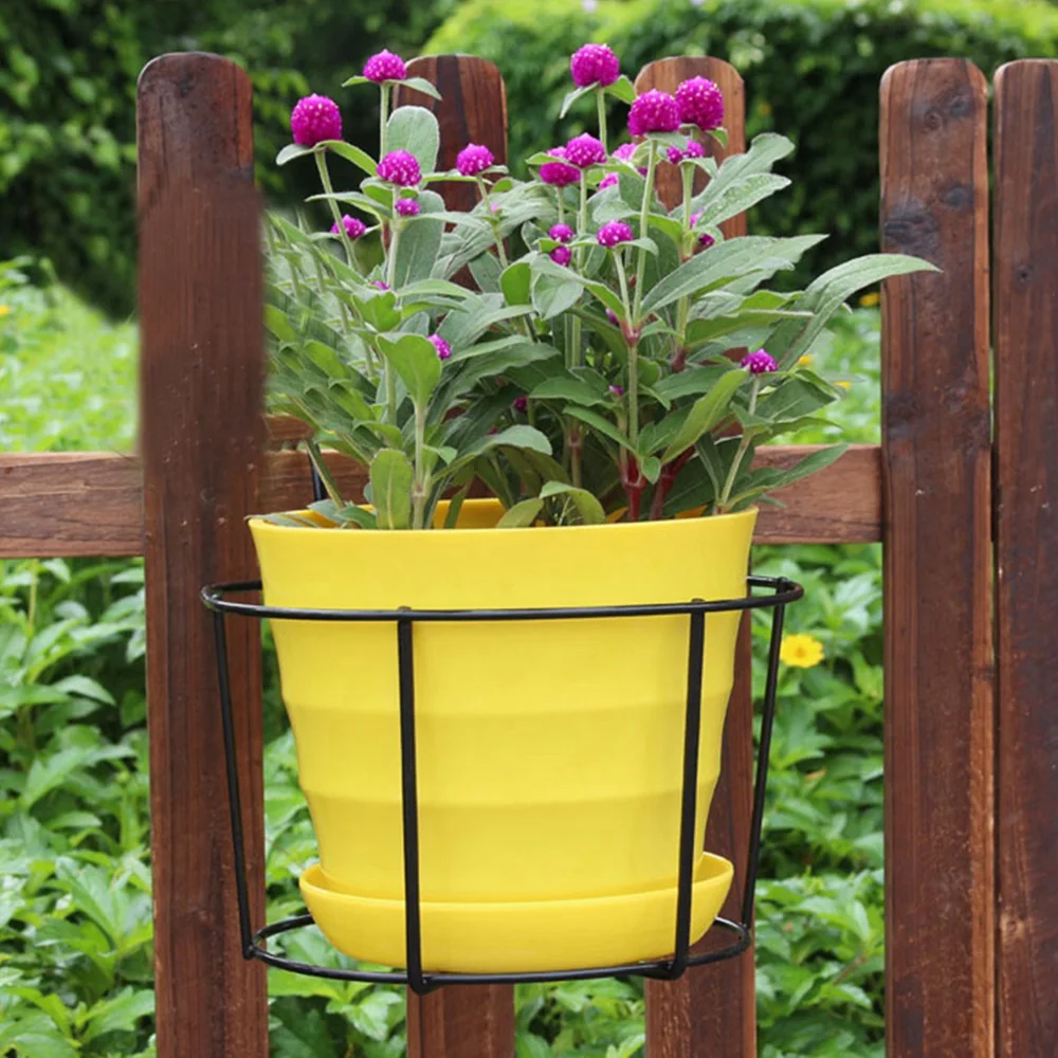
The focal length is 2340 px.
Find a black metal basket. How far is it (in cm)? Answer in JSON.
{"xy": [409, 780], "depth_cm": 89.1}
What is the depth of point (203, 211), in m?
1.04
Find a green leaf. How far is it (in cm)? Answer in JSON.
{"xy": [706, 413], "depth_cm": 89.7}
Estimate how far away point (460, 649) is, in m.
0.89
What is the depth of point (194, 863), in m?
1.06
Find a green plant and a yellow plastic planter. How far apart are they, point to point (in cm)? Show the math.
Green plant: at (551, 317), depth ≈ 94.0 cm
Yellow plastic planter: at (505, 733), depth ≈ 89.4 cm
Gap in the image plane ≈ 16.4 cm
Depth gap = 94.0 − 89.4 = 4.6 cm
Total distance = √(gap in the image plane² + depth gap²) = √(16.4² + 4.6²) = 17.0 cm
